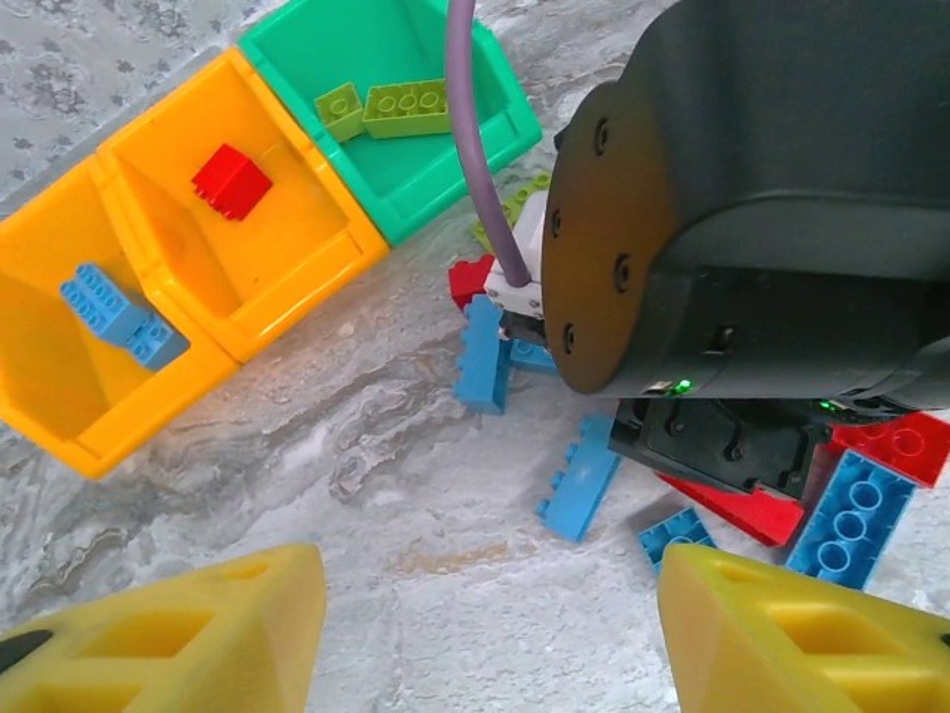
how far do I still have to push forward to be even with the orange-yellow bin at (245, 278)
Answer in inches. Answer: 13.1 inches
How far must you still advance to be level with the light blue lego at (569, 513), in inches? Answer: 6.2 inches
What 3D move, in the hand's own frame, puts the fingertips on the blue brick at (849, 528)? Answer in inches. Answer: Right by 6.5 inches; down by 4.5 inches; forward by 5.4 inches
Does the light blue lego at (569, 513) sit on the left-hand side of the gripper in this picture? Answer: No
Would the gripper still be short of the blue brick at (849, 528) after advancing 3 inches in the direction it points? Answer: Yes
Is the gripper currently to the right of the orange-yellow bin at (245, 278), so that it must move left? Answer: Yes
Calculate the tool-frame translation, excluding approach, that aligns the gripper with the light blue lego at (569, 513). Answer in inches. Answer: Right by 1.6 inches; down by 4.7 inches
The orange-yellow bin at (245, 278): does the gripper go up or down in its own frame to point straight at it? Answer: Down
